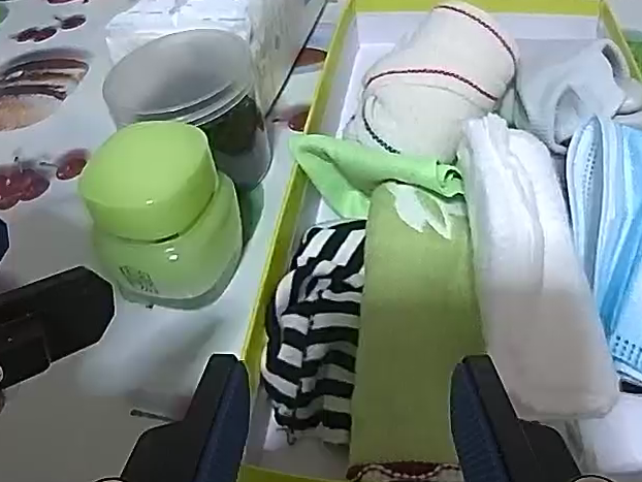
The real-world width of the white gauze cloth near (540, 315) is close to 1.2 in.
